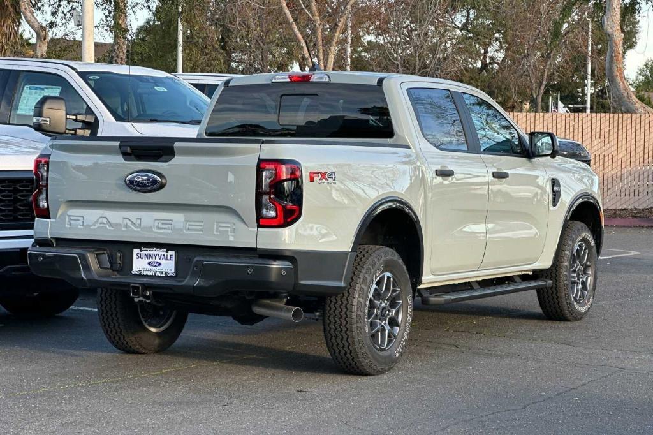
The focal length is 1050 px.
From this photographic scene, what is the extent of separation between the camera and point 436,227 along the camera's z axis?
7.34 m

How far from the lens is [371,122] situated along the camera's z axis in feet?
24.4

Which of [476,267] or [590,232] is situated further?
[590,232]

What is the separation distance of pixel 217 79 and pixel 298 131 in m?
7.62

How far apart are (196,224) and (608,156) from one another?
1796cm

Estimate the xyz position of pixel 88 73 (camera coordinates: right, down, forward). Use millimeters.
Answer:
(-2323, -1403, 10234)

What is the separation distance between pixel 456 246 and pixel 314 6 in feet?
56.4

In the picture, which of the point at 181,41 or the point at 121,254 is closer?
the point at 121,254

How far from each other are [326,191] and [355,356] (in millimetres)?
1087

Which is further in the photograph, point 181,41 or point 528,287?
point 181,41

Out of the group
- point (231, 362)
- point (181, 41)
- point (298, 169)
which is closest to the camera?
point (298, 169)

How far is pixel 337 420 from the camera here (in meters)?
5.67

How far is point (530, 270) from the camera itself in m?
8.70

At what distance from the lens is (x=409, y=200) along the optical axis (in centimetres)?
697

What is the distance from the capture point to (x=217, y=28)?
3147 centimetres

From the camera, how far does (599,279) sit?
39.3 ft

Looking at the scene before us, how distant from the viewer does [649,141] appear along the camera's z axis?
75.0 feet

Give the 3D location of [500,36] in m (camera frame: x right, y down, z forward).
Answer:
(7.79, -8.10, 46.84)

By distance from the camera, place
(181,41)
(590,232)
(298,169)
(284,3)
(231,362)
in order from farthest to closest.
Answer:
(181,41), (284,3), (590,232), (231,362), (298,169)

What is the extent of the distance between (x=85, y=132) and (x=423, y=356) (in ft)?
13.8

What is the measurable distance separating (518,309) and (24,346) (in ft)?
14.9

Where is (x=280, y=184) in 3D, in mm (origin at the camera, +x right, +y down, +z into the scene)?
(-265, -195, 6105)

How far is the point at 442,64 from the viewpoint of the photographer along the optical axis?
3472 centimetres
